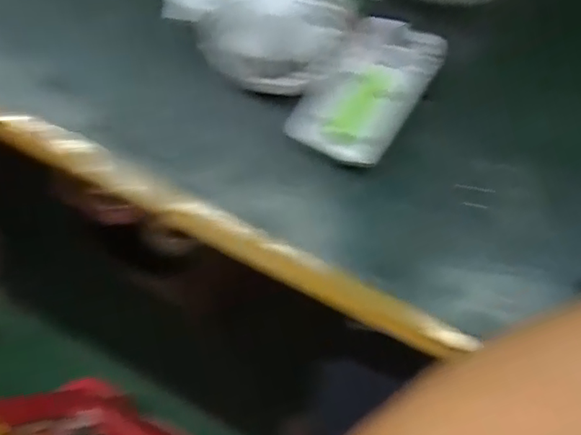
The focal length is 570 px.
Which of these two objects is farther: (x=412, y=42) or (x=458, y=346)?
(x=412, y=42)

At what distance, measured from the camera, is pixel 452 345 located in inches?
11.89

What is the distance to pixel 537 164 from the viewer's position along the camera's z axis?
0.592m

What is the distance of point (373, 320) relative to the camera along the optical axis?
31.3 centimetres

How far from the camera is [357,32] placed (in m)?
0.353

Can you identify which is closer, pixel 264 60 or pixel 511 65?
pixel 264 60

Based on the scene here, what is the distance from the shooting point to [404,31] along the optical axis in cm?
34.4

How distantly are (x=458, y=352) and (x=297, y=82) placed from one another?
0.584 ft

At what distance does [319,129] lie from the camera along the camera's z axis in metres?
0.333

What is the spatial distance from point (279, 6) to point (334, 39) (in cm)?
3.7

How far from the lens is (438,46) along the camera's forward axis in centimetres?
33.7

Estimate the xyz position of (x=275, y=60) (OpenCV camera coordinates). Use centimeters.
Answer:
(-0.9, -9.2, 33.5)

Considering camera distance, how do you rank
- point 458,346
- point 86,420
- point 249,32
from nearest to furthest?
point 458,346 → point 249,32 → point 86,420

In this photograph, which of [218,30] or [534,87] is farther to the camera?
[534,87]

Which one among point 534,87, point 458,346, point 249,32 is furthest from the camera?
point 534,87

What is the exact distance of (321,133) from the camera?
33.2cm

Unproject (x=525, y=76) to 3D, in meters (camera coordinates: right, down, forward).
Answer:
(0.234, -0.140, 0.562)

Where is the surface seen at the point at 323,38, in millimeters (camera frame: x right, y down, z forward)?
(19, -103, 328)

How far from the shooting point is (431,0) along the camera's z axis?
1.162 feet

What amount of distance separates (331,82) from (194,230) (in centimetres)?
11.9

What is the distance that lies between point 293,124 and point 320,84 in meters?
0.029

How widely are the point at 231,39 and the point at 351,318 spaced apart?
0.574 feet

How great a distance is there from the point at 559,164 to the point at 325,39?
1.155ft
